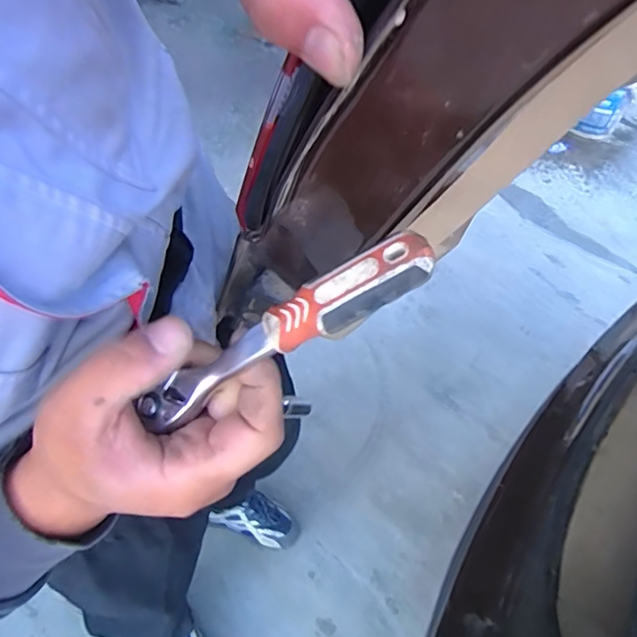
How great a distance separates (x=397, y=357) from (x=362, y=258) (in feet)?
4.73

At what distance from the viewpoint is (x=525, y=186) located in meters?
2.24

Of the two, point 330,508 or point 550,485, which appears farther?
point 330,508

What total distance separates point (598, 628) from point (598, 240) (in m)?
1.77

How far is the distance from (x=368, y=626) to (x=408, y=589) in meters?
0.12

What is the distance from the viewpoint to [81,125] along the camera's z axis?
0.24 m

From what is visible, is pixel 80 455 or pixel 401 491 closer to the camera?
pixel 80 455

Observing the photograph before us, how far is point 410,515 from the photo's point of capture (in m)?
1.33

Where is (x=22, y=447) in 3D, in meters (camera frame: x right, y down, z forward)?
(-0.150, 0.065, 0.267)

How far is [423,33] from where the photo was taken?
0.17 m

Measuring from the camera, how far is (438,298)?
1797 millimetres

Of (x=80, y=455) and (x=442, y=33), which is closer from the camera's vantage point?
(x=442, y=33)

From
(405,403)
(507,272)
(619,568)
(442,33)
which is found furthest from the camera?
(507,272)

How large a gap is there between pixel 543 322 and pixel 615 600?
1.25m

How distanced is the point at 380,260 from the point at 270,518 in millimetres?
1147

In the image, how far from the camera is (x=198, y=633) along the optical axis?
108.9cm

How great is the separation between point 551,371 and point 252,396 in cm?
158.6

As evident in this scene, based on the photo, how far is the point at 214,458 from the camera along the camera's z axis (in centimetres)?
21.9

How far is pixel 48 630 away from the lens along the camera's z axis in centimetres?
111.6

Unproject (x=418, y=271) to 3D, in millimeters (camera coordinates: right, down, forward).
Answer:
(36, -17, 188)

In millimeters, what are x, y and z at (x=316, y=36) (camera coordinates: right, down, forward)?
(-1, -82, 153)

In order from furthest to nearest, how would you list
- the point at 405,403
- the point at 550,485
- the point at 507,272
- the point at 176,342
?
the point at 507,272
the point at 405,403
the point at 550,485
the point at 176,342

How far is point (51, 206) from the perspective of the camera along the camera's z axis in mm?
215
